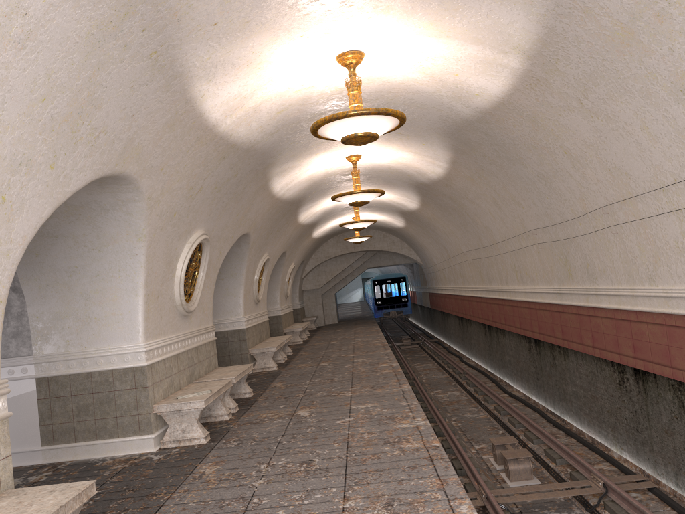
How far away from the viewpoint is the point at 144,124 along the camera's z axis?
204 inches

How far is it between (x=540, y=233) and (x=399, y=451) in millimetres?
4917

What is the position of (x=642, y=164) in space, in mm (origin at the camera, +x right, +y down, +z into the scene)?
(2815, -869, 5565)

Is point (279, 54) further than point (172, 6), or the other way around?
point (279, 54)

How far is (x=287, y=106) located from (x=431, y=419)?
638 centimetres

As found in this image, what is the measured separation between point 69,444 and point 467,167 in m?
7.11

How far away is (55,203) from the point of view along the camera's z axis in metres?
4.50

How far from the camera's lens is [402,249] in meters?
25.3

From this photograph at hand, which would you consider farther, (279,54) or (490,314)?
(490,314)

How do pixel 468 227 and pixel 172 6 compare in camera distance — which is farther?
pixel 468 227

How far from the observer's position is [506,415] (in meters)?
10.7

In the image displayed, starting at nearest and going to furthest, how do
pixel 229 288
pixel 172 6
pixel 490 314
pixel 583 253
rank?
pixel 172 6, pixel 583 253, pixel 229 288, pixel 490 314

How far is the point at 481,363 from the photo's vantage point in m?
16.5

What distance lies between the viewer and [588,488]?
6602 mm

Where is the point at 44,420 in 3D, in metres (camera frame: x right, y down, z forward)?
(-3.41, 1.87, 6.79)

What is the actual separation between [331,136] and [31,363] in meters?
4.30

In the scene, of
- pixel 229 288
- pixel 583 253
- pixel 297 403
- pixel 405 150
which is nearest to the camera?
pixel 583 253

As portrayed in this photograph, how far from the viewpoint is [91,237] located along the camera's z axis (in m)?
6.48

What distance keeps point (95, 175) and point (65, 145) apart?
631mm

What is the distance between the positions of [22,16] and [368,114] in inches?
127

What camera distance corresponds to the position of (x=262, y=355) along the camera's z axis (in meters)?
12.9

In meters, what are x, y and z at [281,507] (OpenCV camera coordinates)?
(-0.46, 1.90, 4.49)

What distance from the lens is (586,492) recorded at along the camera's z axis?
6.51m
